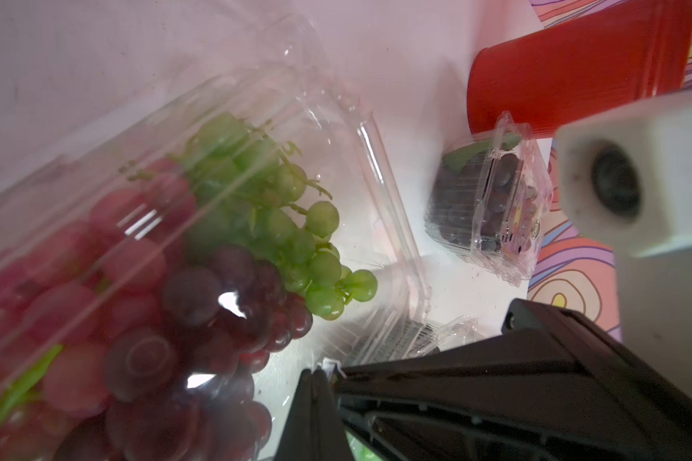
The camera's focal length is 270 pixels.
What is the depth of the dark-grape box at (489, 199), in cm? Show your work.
True size ≈ 13.6 cm
Edge pixels: (475, 262), (510, 115)
Apparent size = √((510 - 475)² + (262 - 115)²) = 151 px
Depth = focal length · true size / apparent size = 270 · 13.6 / 151 = 24.3 cm
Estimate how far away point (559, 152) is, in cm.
8.1
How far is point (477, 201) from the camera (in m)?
0.244
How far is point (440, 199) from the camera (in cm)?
28.0
